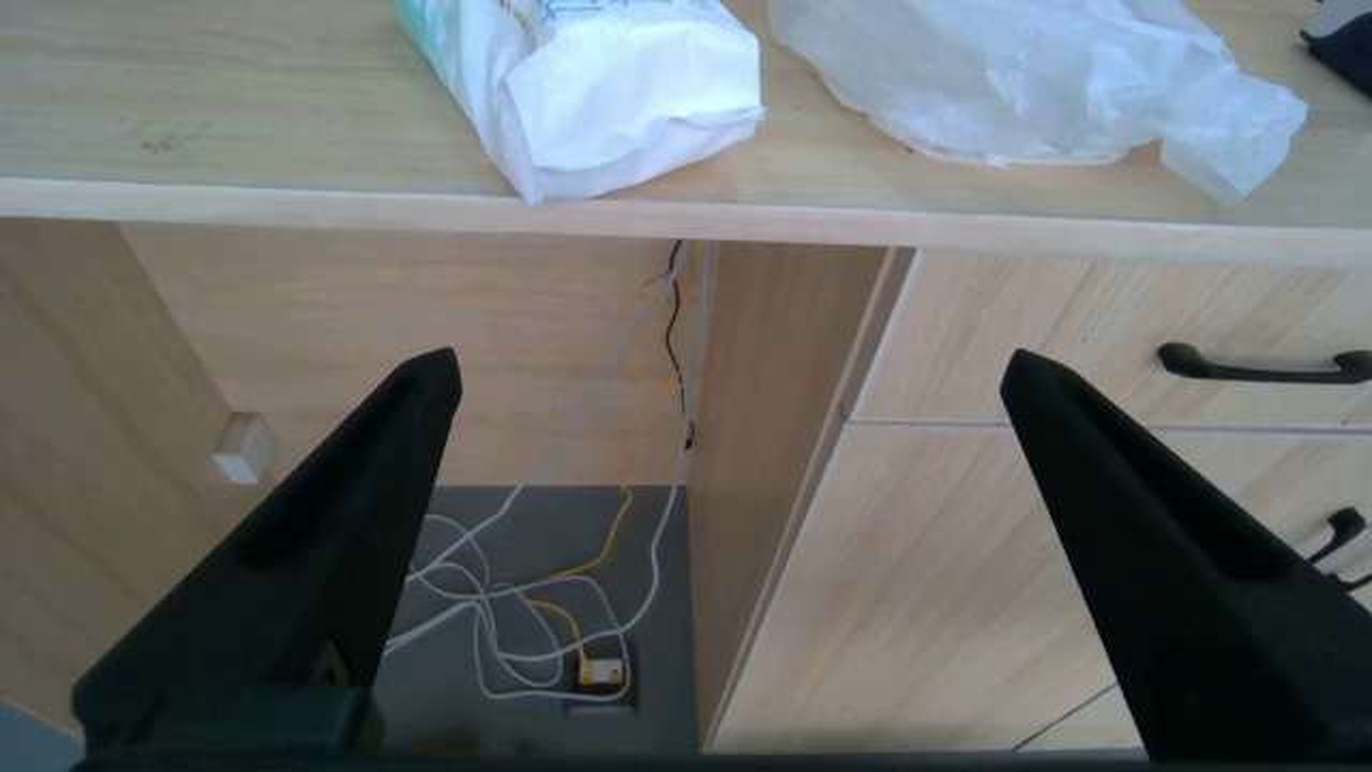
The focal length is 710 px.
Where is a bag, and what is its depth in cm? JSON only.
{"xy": [607, 86], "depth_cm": 27.2}
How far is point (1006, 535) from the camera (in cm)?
53.2
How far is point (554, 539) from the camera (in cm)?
126.0
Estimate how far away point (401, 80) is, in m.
0.36
